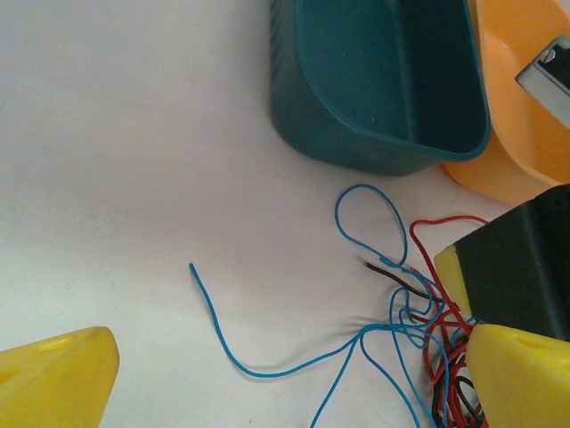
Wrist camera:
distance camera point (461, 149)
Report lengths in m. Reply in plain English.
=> Around 0.256 m.
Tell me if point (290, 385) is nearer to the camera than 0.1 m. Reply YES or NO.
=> NO
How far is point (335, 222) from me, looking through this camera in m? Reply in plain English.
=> Close to 0.252 m.
